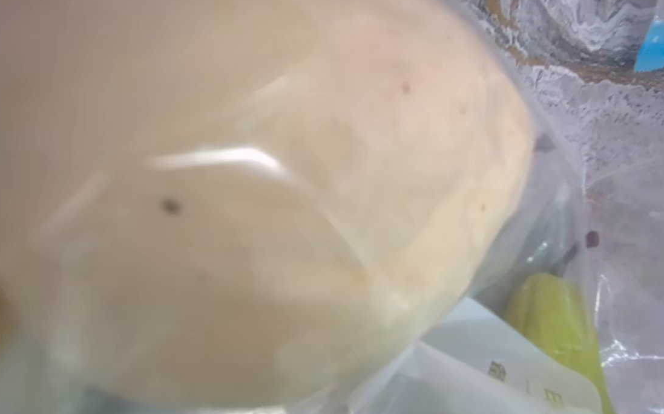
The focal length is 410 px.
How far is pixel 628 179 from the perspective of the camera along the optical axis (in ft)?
0.462

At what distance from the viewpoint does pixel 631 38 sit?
0.432ft

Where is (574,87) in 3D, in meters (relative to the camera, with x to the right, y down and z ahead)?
(0.083, -0.039, 0.130)

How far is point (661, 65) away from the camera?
0.413 feet

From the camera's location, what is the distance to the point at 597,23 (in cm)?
12.8

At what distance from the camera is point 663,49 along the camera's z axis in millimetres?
122

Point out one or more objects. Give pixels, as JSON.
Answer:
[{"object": "white label", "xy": [473, 401]}]

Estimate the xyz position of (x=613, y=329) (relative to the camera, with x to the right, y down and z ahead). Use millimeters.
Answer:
(121, 49, 150)

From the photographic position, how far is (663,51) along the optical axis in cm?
12.2

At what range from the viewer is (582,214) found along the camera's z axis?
0.453 ft

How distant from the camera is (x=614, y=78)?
0.133 metres

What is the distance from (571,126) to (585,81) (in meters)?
0.015
